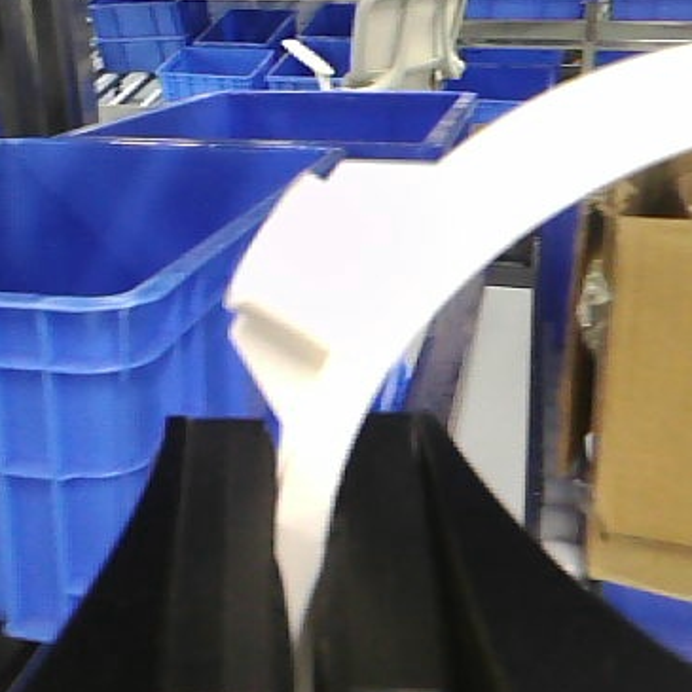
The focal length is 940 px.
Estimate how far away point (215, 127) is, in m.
1.189
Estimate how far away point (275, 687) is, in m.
0.076
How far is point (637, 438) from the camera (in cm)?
44.1
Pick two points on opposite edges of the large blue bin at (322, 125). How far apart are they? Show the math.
Actual span ≈ 34.9 cm
Endpoints: (105, 125), (465, 125)
Span in the image = 465 − 105 = 360 px
